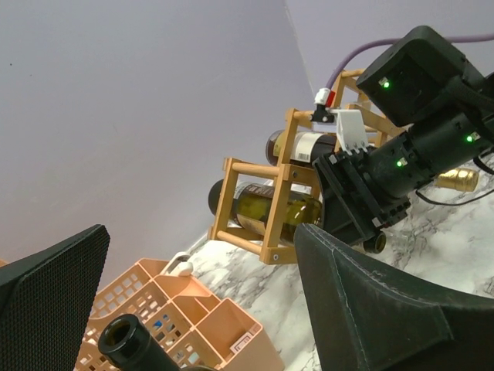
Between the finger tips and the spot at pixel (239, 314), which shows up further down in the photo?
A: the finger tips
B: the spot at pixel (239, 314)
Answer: B
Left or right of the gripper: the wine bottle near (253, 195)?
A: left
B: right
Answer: B
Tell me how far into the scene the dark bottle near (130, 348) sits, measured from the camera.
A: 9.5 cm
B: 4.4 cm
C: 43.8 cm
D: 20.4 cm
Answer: D
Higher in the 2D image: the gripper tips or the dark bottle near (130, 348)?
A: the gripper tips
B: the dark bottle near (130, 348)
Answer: A
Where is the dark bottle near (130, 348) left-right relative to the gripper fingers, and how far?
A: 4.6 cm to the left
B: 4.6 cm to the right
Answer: A
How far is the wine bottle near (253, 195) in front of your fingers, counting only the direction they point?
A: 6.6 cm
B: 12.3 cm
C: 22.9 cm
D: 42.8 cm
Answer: C
